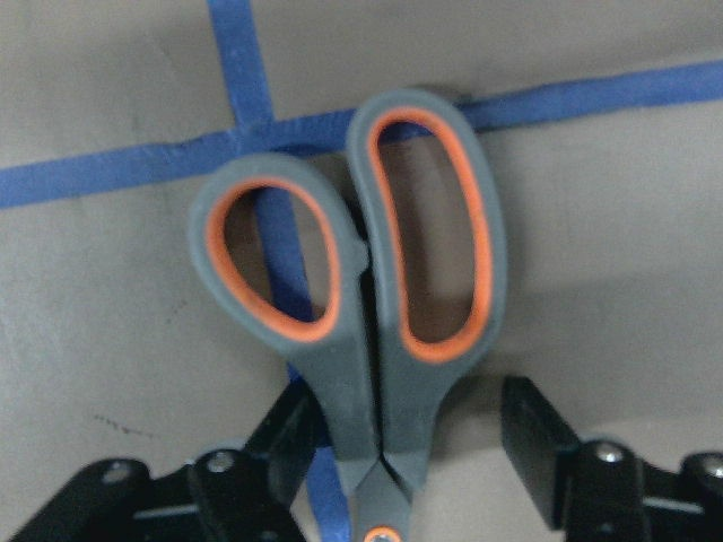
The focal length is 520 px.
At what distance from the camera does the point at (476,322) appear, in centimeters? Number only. 13.4
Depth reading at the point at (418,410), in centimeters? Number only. 13.2
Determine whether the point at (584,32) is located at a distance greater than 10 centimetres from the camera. Yes
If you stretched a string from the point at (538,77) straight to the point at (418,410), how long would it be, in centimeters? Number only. 9.1
